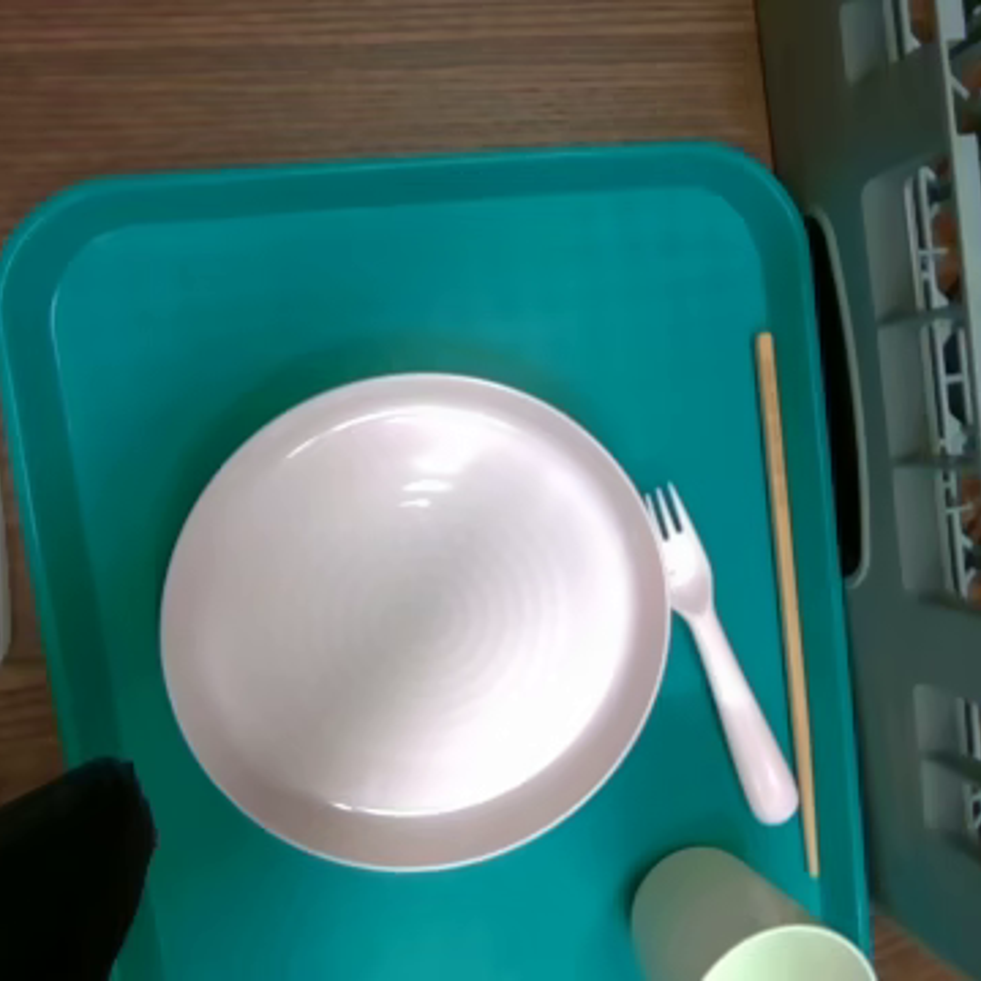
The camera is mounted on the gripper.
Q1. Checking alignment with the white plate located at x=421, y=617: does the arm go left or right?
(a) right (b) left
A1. b

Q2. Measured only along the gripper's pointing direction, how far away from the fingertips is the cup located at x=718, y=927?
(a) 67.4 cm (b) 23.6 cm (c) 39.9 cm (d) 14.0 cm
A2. d

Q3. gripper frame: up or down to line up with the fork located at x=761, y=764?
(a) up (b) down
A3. b

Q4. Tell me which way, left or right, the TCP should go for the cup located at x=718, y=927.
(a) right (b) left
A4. a

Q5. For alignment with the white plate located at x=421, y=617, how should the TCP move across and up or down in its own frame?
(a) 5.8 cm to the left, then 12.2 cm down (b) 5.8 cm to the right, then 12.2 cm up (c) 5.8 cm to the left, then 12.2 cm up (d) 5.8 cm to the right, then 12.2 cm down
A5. a

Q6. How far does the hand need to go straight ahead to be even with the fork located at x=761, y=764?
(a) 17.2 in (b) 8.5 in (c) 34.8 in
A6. b

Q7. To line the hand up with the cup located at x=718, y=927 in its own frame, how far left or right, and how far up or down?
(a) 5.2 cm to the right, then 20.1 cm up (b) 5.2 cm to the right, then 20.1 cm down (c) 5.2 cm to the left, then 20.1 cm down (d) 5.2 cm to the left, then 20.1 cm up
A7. b

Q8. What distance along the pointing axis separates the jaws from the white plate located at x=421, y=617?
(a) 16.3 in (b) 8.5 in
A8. b

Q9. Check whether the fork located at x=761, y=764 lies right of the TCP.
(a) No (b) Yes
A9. b

